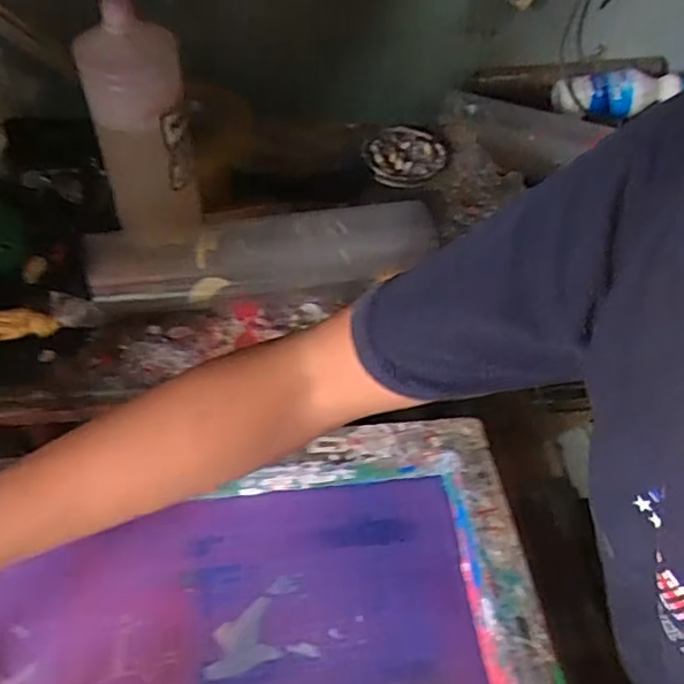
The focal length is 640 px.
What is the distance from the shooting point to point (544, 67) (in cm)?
107.0

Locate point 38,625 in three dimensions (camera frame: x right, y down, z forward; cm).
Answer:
(-20.3, 19.0, 43.1)

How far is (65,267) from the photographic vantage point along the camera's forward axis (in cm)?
61.0

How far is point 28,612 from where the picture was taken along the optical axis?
43.7cm

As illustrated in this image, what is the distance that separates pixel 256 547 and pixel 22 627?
16.1 centimetres

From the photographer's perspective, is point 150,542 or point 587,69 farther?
point 587,69

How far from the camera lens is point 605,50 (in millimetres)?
1086

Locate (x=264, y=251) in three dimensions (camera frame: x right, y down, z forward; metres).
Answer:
(-0.072, -0.083, 0.593)

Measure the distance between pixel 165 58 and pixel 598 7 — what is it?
2.594 feet

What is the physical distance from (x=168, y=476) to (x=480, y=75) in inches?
36.15

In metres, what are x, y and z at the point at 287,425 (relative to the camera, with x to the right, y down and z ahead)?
(-0.032, 0.049, 0.382)

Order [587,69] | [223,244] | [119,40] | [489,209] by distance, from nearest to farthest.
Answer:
[119,40]
[223,244]
[489,209]
[587,69]

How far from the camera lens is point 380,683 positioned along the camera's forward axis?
1.377 ft

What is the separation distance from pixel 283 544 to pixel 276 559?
1.2 centimetres

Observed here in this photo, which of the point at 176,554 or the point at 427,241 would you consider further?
the point at 427,241

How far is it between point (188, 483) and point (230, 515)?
12.2 cm

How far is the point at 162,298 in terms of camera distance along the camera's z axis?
1.890 ft

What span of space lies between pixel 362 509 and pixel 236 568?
0.102 metres

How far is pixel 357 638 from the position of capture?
43.5 cm

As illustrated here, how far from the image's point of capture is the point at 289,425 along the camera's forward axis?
38.2cm

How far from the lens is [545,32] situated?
1019 mm

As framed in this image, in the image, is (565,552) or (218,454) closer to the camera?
(218,454)

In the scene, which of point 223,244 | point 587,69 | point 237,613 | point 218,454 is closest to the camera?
point 218,454
